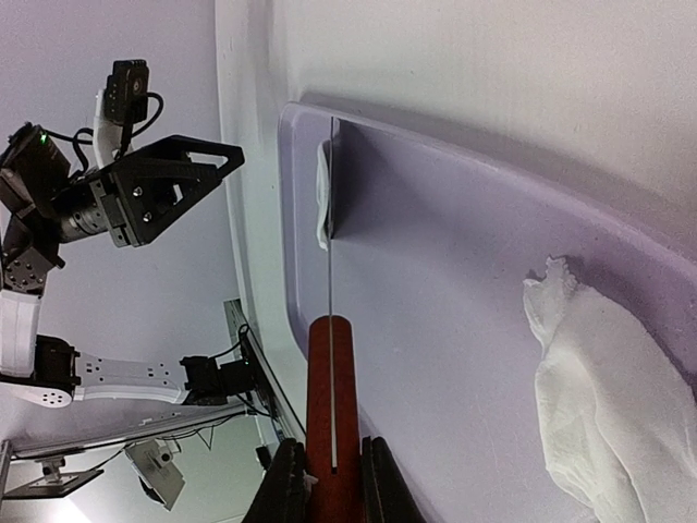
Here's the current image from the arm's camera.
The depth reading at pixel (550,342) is 10.3 centimetres.
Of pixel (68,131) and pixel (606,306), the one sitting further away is pixel (68,131).
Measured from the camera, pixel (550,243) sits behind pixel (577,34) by 2.7 centimetres.
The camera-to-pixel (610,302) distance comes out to 8.4 centimetres.
